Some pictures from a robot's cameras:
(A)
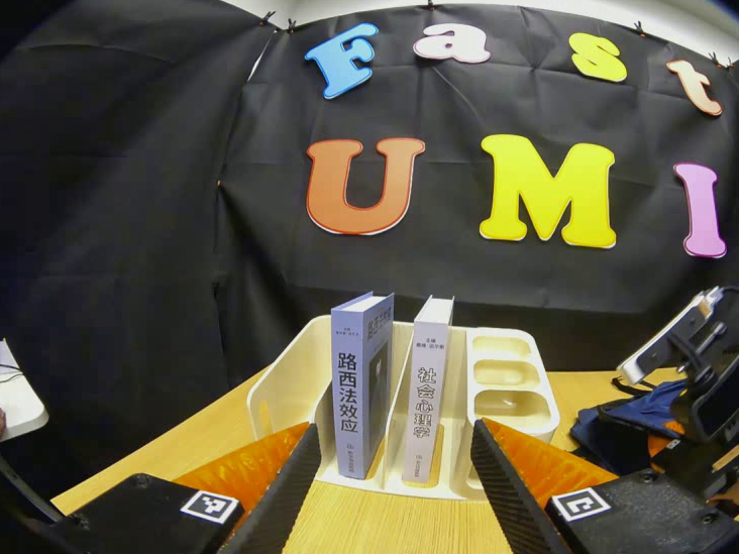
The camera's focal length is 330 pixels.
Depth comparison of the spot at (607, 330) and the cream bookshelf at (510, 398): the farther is the spot at (607, 330).
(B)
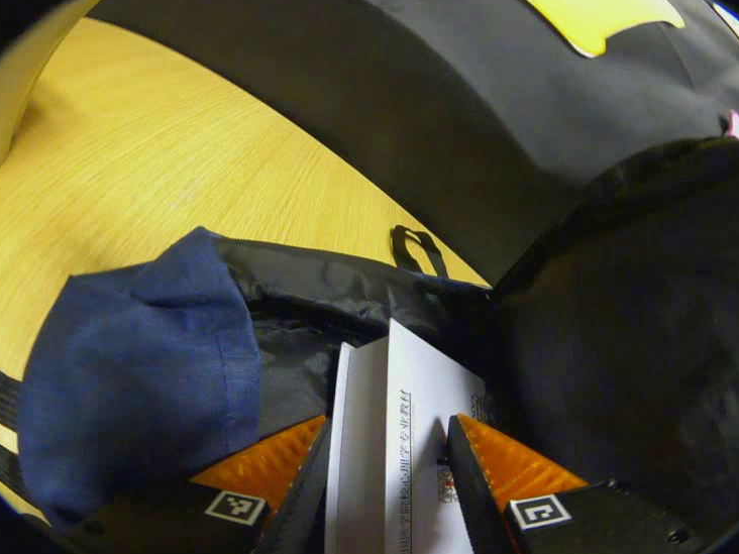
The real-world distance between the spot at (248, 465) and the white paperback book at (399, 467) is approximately 63 mm.
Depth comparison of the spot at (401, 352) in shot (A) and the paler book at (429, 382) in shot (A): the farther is the spot at (401, 352) in shot (A).
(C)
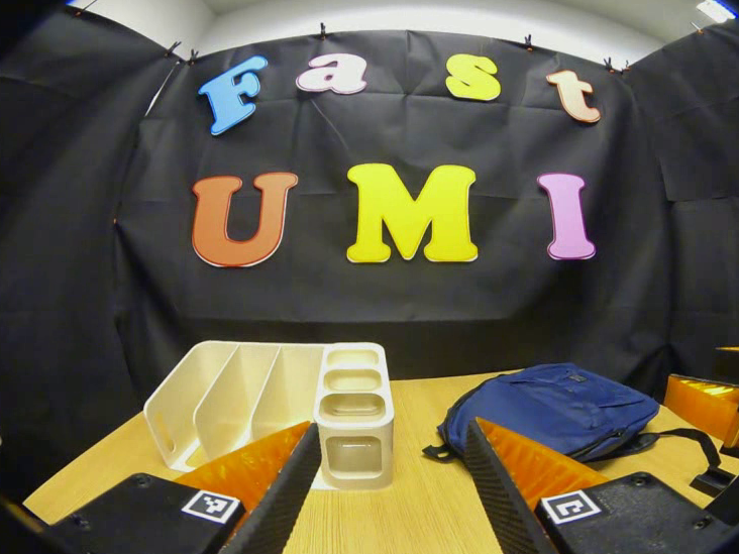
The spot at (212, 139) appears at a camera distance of 781 mm.
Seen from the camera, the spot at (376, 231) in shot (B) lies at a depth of 329 mm.
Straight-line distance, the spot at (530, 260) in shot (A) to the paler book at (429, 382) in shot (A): 501 mm.
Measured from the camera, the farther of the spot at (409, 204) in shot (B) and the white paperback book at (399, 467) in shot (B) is the spot at (409, 204) in shot (B).
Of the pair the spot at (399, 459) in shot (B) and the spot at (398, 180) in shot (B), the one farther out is the spot at (398, 180) in shot (B).
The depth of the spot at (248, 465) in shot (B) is 89 mm.
